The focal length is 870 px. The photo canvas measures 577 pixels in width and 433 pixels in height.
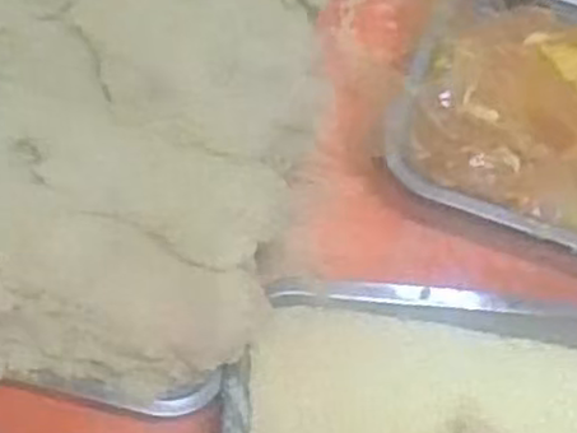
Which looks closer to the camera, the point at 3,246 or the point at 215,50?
the point at 3,246

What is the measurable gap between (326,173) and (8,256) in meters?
0.265

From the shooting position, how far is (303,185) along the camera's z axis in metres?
0.642

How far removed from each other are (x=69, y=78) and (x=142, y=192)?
3.28 inches

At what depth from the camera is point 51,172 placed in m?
0.494

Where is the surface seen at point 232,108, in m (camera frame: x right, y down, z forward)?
(-0.037, -0.067, 0.557)

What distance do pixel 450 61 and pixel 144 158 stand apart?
0.253m

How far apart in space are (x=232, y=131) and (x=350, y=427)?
7.64 inches

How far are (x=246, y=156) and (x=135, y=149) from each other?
0.071 meters

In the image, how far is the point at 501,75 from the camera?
659 mm

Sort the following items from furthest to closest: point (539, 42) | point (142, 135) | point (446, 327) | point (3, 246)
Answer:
point (539, 42) → point (446, 327) → point (142, 135) → point (3, 246)

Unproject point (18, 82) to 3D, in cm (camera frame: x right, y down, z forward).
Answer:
(-16.5, -8.2, 52.8)

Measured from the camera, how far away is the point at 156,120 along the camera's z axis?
52.9 cm

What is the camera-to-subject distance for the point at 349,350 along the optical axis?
54.8cm

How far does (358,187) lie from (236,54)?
14.6cm

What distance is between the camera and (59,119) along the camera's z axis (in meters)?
0.509

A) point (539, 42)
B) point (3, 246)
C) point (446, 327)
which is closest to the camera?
point (3, 246)

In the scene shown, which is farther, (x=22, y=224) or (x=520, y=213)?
(x=520, y=213)

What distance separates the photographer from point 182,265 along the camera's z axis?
1.619ft

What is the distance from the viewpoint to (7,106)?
522 millimetres

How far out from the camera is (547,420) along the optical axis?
0.566 metres

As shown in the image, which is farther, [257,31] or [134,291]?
[257,31]

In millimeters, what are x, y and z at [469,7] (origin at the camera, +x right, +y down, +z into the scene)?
(131, -154, 703)
